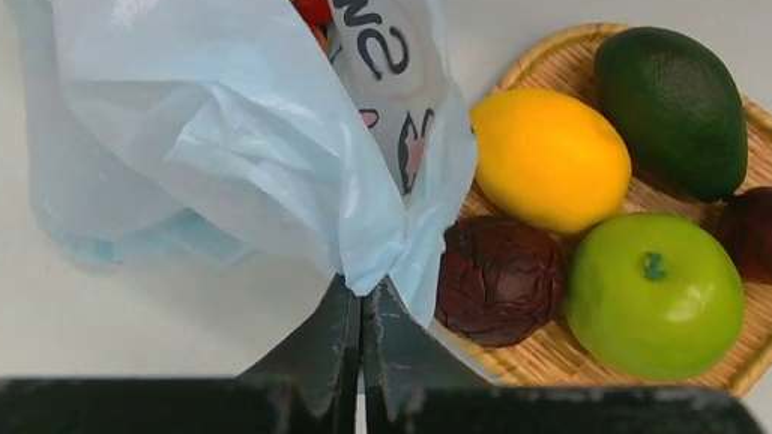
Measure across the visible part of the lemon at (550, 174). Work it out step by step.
Real size ≈ 6.7 cm
Edges: (550, 90), (550, 229)
Apparent size = 229 - 90 = 139 px
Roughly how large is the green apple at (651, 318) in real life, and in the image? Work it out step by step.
Real size ≈ 7.4 cm
Edges: (639, 375), (674, 215)
Apparent size = sqrt((674 - 639)^2 + (375 - 215)^2) = 164 px
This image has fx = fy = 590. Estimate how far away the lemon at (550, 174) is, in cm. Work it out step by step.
Depth = focal length * real size / apparent size = 590 * 6.7 / 139 = 28.4 cm
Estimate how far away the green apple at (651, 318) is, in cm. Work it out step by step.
Depth = focal length * real size / apparent size = 590 * 7.4 / 164 = 26.6 cm
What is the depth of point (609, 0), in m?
0.344
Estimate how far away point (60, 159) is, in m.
0.372
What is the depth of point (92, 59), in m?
0.157
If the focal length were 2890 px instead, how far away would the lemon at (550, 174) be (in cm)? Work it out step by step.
Depth = focal length * real size / apparent size = 2890 * 6.7 / 139 = 139.3 cm
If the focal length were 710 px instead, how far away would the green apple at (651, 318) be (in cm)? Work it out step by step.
Depth = focal length * real size / apparent size = 710 * 7.4 / 164 = 32.0 cm
